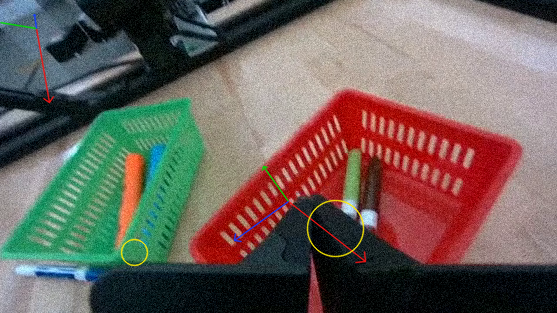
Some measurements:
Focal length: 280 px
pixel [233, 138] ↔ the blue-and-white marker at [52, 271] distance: 19.3 cm
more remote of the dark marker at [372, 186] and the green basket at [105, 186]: the green basket
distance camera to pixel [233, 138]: 28.8 cm
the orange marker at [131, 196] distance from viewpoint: 25.6 cm
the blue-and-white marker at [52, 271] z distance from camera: 23.7 cm
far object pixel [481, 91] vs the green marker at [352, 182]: pixel [481, 91]
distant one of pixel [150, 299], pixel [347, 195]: pixel [347, 195]
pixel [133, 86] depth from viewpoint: 38.6 cm
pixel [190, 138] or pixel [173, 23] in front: pixel [190, 138]
